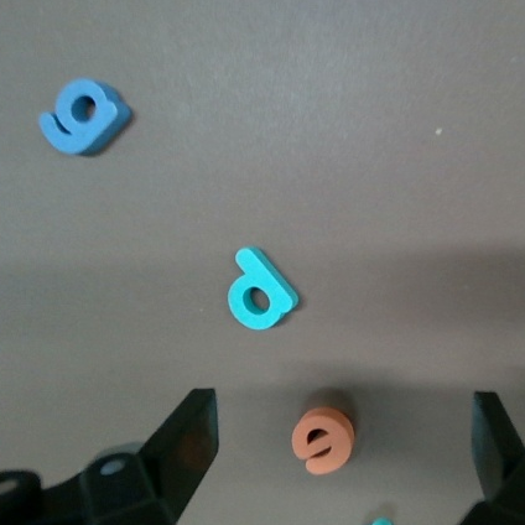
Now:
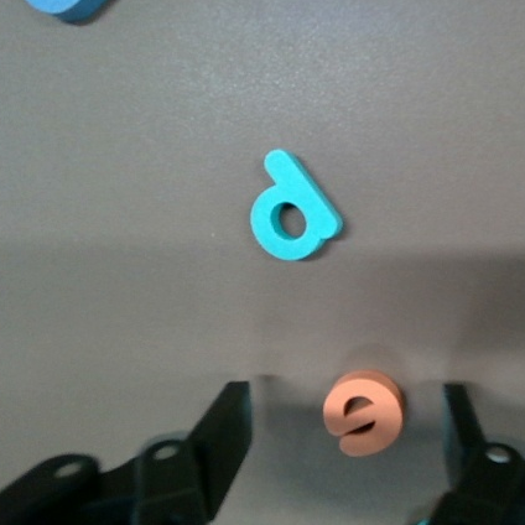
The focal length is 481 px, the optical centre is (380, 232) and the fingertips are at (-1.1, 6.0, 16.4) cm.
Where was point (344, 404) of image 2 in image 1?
[307, 435]
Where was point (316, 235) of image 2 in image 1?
[277, 311]
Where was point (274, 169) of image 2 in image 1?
[243, 262]
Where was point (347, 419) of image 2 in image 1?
[310, 446]
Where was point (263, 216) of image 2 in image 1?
[236, 297]
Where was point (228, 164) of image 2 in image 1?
[209, 258]
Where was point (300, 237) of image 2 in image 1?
[265, 312]
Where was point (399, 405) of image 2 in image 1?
[348, 433]
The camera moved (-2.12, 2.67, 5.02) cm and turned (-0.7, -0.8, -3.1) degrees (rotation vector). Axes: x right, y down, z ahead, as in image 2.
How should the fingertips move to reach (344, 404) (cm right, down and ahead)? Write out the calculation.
In image 1: (307, 435)
Lens distortion: small
Corrected for the turn = (307, 435) rotated by (0.7, 0.8, 3.1) degrees = (304, 424)
Disparity in x = 304 - 344 = -40 px
Pixels from centre = 304 - 380 = -76 px
Depth = (focal length * move right - pixels from centre * move ahead) / disparity = (481 * (-2.12) - (-76) * 5.02) / (-40) = (-1019.72 - (-381.52)) / (-40) = -638.2 / (-40) = 16.0 cm
Right of the camera = (x - centre x) * depth / focal length = (344 - 380) * 16.0 / 481 = -1.2 cm
Down from the camera = (y - centre y) * depth / focal length = (404 - 232) * 16.0 / 481 = 5.7 cm
From the fingertips = (right, down, depth) - fingertips = (-1.2, 5.7, 16.0) - (-1.1, 6.0, 16.4) = (-0.1, -0.3, -0.4) cm
Is that point where the fingertips would close? yes
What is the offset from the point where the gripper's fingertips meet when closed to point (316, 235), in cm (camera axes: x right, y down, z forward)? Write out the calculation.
In image 1: (277, 311)
Lens distortion: small
Corrected for the turn = (277, 311) rotated by (0.7, 0.8, 3.1) degrees = (280, 299)
Disparity in y = 299 - 235 = 64 px
Pixels from centre = 299 - 232 = 67 px
Depth = (focal length * move down - pixels from centre * move ahead) / disparity = (481 * 2.67 - 67 * 5.02) / 64 = (1284.27 - 336.34) / 64 = 947.93 / 64 = 14.8 cm
Right of the camera = (x - centre x) * depth / focal length = (316 - 380) * 14.8 / 481 = -2.0 cm
Down from the camera = (y - centre y) * depth / focal length = (235 - 232) * 14.8 / 481 = 0.1 cm
From the fingertips = (right, down, depth) - fingertips = (-2.0, 0.1, 14.8) - (-1.1, 6.0, 16.4) = (-0.9, -5.9, -1.6) cm
Is that point where the fingertips would close? no
